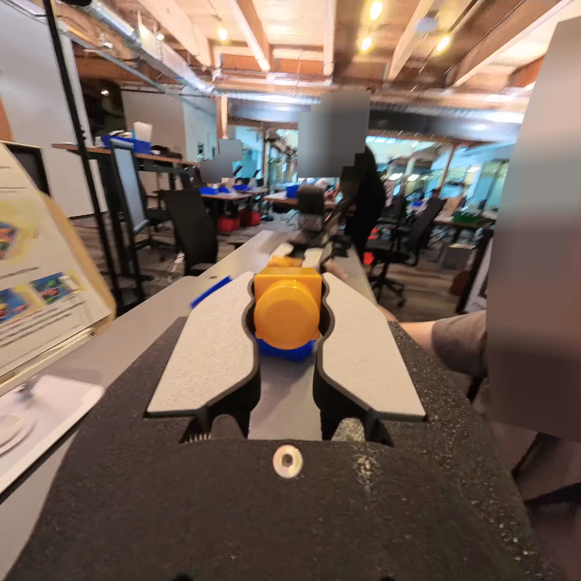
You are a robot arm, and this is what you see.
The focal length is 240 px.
In this image, the depth of the spot at (380,240) is roughly 2.7 metres.
The estimated depth of the spot at (186,8) from the camera is 3.9 metres.
From the viewpoint of this photo, the spot at (457,79) is 4.5 metres away.
A straight line from the spot at (380,240) to the spot at (435,310) would be 0.9 metres long.
The picture puts the spot at (530,457) at a depth of 0.3 metres.
Measured from the camera, the farther of the spot at (435,310) and the spot at (439,105) is the spot at (439,105).
In this image, the depth of the spot at (168,4) is roughly 3.7 metres.
